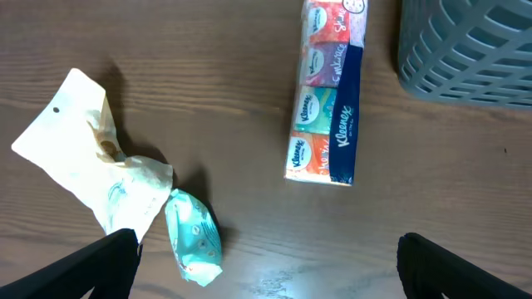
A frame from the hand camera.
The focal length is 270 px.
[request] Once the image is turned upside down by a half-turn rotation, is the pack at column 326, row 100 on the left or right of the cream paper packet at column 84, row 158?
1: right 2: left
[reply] 2
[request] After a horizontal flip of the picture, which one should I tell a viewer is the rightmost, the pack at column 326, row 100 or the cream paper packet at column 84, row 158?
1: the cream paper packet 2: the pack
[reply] 1
